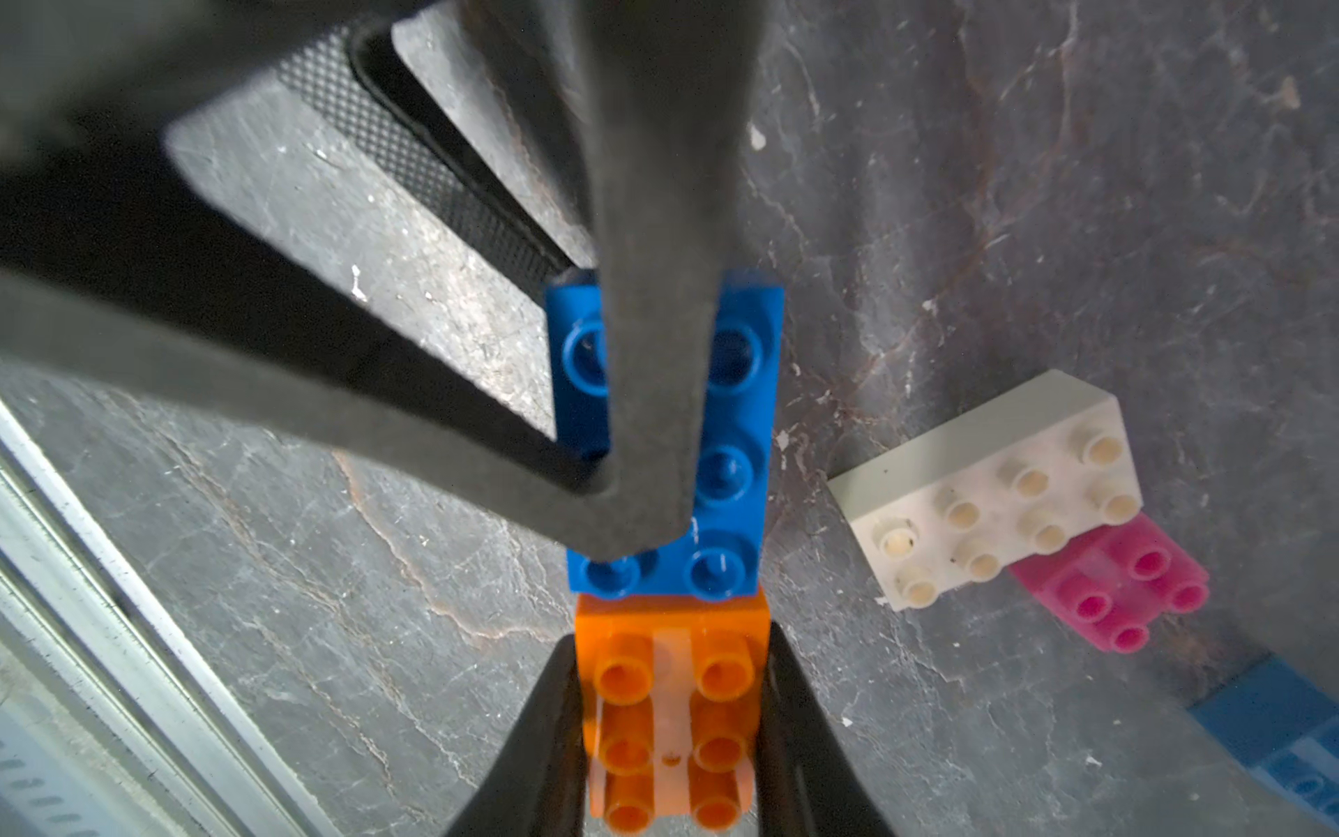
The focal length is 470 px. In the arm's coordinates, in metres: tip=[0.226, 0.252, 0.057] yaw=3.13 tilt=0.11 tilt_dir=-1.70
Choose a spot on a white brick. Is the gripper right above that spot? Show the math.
White brick: at (992, 485)
Going straight down, the gripper lands at: (661, 672)
Offset right in the image ≈ 0.081 m
Offset up in the image ≈ 0.024 m
Image right, in the arm's axes = (cos(yaw), sin(yaw)) = (cos(3.13), sin(3.13)) = (-1.000, 0.012)
Image up, in the arm's axes = (-sin(yaw), cos(yaw)) = (-0.012, -1.000)
Move = offset right × image right + offset up × image up = 0.081 × (-1.000, 0.012) + 0.024 × (-0.012, -1.000) = (-0.081, -0.023) m
New position = tip + move = (0.226, 0.252) + (-0.081, -0.023) = (0.145, 0.229) m
Length of the move = √((-0.081)² + (-0.023)²) = 0.084 m
Lined up (within 0.02 m)? 0.084 ≥ 0.02, so no
